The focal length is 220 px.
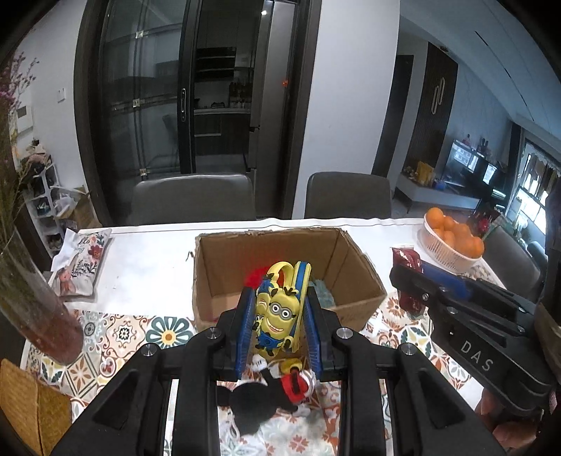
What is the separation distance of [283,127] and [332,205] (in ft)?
3.250

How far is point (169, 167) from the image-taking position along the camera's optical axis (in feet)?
4.353

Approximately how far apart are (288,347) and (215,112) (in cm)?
323.4

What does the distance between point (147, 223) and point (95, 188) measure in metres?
1.189

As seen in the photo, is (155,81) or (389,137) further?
(389,137)

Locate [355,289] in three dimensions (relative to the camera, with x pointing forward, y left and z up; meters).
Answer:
(0.317, -0.122, -0.081)

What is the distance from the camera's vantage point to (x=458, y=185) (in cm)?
251.8

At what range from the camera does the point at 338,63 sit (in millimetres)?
959

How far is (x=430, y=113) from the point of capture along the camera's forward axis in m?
1.888

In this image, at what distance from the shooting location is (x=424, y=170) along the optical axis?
214.5cm

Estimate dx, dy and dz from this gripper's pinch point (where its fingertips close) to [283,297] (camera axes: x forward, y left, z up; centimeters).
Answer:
(-3.0, -0.3, 0.7)

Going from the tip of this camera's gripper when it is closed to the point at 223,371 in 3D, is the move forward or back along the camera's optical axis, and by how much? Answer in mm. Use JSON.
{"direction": "back", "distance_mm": 67}

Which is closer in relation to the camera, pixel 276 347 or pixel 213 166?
pixel 276 347

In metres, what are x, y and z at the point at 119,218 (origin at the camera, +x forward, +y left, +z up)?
(1.457, 1.338, 0.167)

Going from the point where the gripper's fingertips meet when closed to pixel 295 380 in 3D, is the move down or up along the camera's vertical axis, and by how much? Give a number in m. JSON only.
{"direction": "down", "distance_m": 0.140}

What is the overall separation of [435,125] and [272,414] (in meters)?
3.245

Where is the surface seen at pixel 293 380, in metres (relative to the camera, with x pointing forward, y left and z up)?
(0.224, -0.019, -0.175)

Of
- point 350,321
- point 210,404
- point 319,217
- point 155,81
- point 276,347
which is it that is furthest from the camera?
point 155,81

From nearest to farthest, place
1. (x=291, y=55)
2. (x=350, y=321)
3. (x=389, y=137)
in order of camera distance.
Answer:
(x=350, y=321), (x=291, y=55), (x=389, y=137)

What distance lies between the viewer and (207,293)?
32.4 centimetres

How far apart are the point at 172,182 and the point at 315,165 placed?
3.546 ft

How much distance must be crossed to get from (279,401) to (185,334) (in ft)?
0.650

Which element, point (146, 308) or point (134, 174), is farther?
point (134, 174)

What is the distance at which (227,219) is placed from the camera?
607mm

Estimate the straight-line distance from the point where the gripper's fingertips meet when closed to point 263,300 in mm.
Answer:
21

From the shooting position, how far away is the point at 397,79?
204.2 cm

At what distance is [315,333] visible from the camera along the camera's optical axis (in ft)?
0.265
